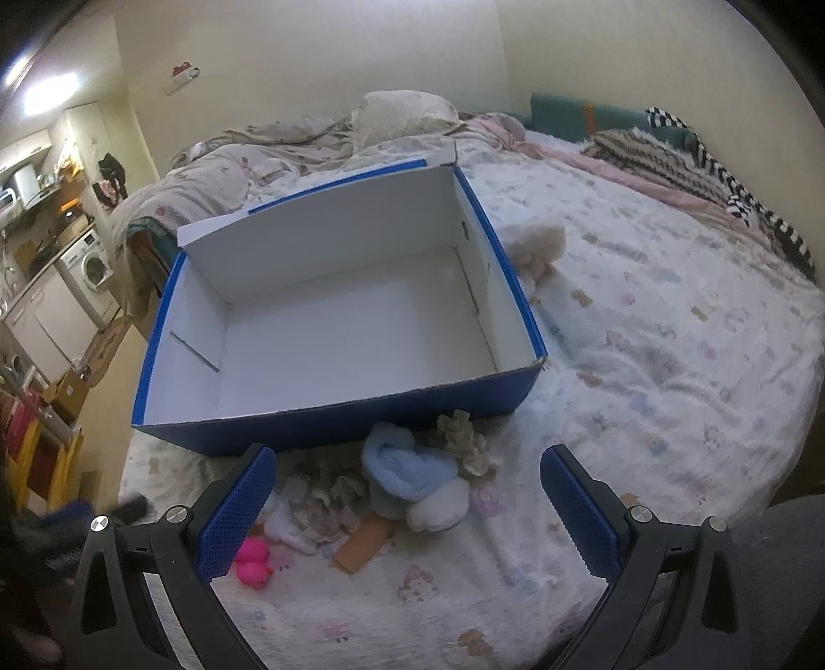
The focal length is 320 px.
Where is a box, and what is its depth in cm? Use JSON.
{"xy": [316, 315], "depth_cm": 36.5}
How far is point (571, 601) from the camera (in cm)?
15.5
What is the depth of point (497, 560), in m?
0.191
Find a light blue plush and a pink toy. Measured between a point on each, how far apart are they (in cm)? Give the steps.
Light blue plush: pixel (408, 471), depth ≈ 20.0 cm
Pink toy: pixel (256, 575), depth ≈ 18.5 cm
Offset across the image ≈ 15.5 cm
Depth offset = 20.0 - 18.5 = 1.5 cm
Distance = √(offset across the image² + depth offset²) = √(15.5² + 1.5²) = 15.6 cm
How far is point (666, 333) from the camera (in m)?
0.279
